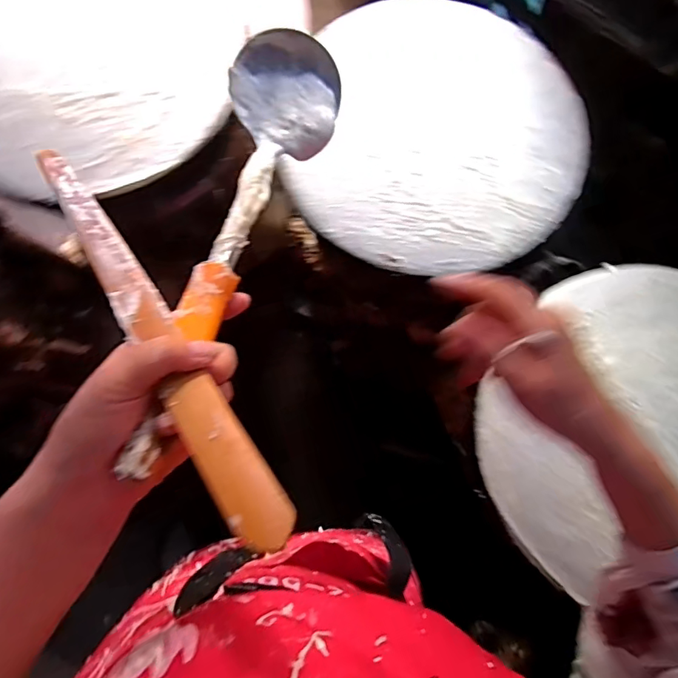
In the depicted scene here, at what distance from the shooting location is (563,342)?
29.0 centimetres

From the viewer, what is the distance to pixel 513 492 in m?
0.51

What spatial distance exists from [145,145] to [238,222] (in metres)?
0.33

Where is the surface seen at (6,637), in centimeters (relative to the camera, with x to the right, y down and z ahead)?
(-16.4, 14.8, 27.2)

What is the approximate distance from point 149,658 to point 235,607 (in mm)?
48

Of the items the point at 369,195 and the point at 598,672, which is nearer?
the point at 598,672

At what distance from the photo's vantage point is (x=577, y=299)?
53.3 centimetres

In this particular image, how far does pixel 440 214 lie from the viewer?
1.831 feet

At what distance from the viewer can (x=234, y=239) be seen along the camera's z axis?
1.181ft

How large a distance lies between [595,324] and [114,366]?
0.48 m

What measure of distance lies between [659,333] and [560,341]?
315mm

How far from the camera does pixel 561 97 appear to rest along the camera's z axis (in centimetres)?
55.8

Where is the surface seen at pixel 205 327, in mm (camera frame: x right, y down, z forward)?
(-83, -9, 323)

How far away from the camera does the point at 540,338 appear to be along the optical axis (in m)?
0.28

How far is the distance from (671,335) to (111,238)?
561 mm

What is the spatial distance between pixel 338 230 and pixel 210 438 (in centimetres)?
36.5

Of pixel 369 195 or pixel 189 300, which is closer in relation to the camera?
pixel 189 300

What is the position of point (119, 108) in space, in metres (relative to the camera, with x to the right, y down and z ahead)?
(-0.270, -0.292, 0.625)

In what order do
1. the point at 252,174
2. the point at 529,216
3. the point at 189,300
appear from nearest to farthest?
the point at 189,300, the point at 252,174, the point at 529,216

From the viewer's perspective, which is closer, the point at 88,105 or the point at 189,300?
the point at 189,300

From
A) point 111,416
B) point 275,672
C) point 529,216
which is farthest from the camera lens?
point 529,216

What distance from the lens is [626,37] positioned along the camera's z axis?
58.7cm

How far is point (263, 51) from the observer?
415mm
